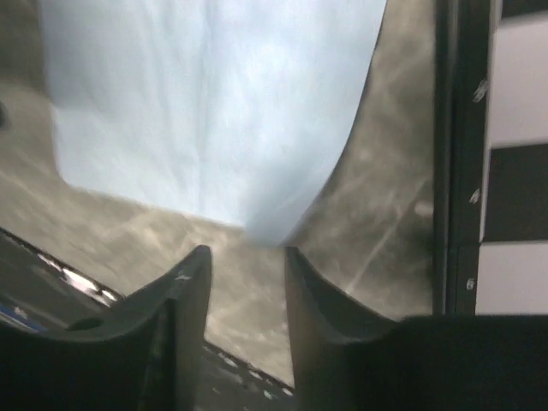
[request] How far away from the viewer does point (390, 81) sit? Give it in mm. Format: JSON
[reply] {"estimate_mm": 136}
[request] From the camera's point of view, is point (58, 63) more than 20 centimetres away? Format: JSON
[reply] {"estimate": false}
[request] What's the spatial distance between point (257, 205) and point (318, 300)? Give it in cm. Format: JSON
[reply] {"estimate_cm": 9}
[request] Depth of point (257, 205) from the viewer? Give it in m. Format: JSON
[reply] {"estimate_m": 0.17}
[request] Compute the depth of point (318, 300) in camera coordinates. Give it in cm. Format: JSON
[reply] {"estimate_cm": 9}
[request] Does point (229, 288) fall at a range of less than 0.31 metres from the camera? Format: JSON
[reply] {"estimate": true}
